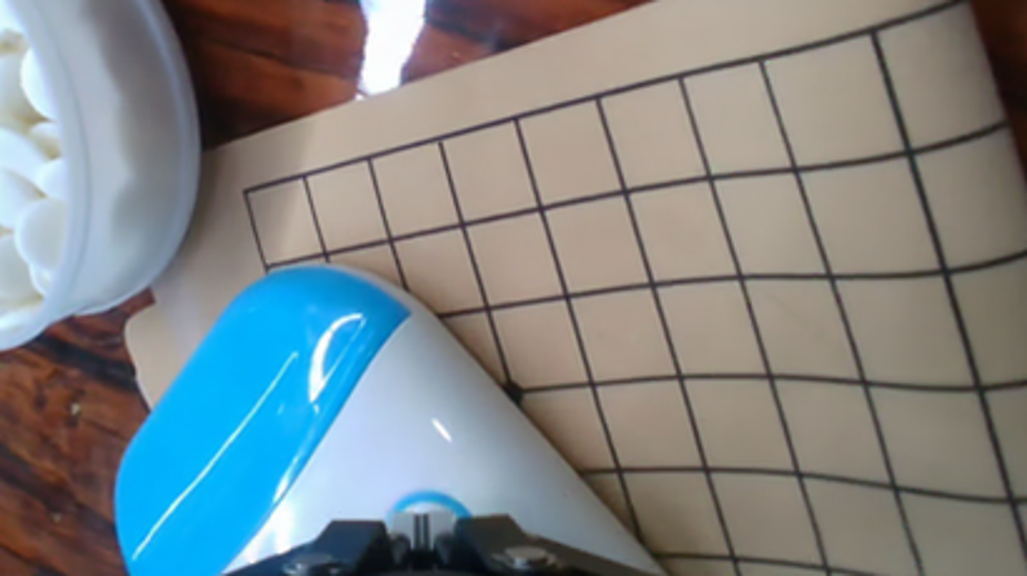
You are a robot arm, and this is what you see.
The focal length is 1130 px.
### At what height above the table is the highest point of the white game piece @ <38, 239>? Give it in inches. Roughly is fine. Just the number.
2

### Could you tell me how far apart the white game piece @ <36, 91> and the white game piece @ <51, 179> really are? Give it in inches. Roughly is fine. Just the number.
1

